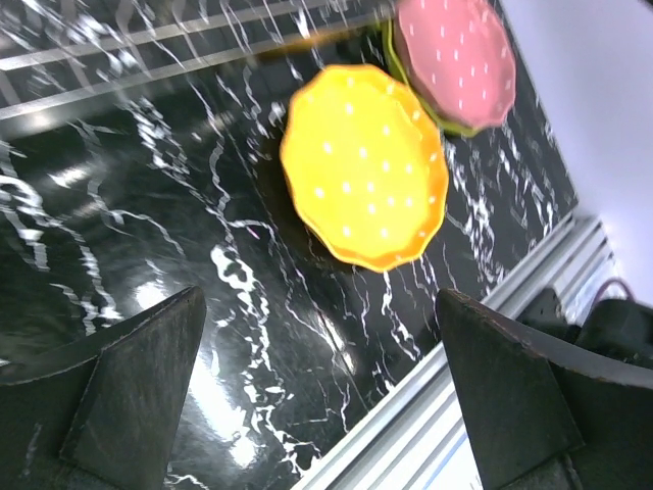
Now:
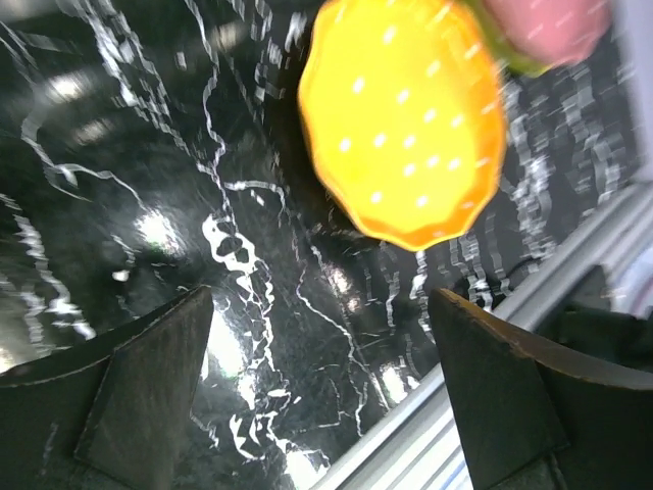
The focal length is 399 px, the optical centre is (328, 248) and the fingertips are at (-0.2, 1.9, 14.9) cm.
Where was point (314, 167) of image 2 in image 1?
[296, 208]
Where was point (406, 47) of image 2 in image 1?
[363, 116]
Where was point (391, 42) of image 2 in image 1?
[352, 113]
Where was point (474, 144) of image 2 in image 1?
[426, 186]
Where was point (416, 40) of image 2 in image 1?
[371, 111]
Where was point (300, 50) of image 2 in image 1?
[282, 124]
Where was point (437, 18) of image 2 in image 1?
[387, 93]
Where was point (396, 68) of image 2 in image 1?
[356, 132]
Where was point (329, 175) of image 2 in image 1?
[307, 215]
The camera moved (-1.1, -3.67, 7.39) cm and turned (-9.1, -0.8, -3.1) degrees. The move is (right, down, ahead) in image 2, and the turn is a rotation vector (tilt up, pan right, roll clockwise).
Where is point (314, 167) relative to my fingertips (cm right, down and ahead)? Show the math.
Same point in image 1: (296, 208)
Lens distortion: small
Corrected for the turn = (296, 208) rotated by (9.1, 0.8, 3.1) degrees = (305, 141)
Shift in y = 141 - 167 = -26 px
Pixels from centre = 141 - 248 = -107 px
Depth = (focal length * move down - pixels from centre * move ahead) / shift = (399 * (-3.67) - (-107) * 7.39) / (-26) = (-1464.33 - (-790.73)) / (-26) = -673.6 / (-26) = 25.9 cm
Right of the camera = (x - centre x) * depth / focal length = (314 - 328) * 25.9 / 399 = -0.9 cm
Down from the camera = (y - centre y) * depth / focal length = (167 - 248) * 25.9 / 399 = -5.3 cm
From the fingertips = (right, down, depth) - fingertips = (-0.9, -5.3, 25.9) - (-0.2, 1.9, 14.9) = (-0.7, -7.2, 11.0) cm
If I closed now, would that point be between the fingertips? no
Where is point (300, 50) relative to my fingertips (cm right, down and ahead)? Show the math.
Same point in image 1: (282, 124)
Lens distortion: small
Corrected for the turn = (282, 124) rotated by (9.1, 0.8, 3.1) degrees = (294, 48)
Shift in x = 294 - 300 = -6 px, too small to triangulate
Depth ≈ 26.6 cm
Right of the camera = (x - centre x) * depth / focal length = (300 - 328) * 26.6 / 399 = -1.9 cm
Down from the camera = (y - centre y) * depth / focal length = (50 - 248) * 26.6 / 399 = -13.2 cm
From the fingertips = (right, down, depth) - fingertips = (-1.9, -13.2, 26.6) - (-0.2, 1.9, 14.9) = (-1.7, -15.1, 11.7) cm
If I closed now, would that point be between the fingertips? no
